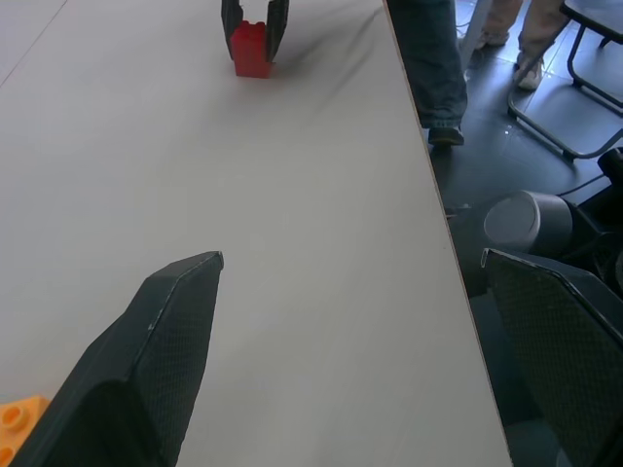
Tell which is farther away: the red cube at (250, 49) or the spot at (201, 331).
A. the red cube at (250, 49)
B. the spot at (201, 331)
A
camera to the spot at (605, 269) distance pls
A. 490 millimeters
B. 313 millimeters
B
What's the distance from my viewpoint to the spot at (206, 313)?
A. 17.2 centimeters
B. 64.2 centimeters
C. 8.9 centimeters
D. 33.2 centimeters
C
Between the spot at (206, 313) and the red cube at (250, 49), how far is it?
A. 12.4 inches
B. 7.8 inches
A
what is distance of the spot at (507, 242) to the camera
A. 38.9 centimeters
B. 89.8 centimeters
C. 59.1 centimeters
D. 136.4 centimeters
A
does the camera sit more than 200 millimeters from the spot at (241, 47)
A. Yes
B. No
A
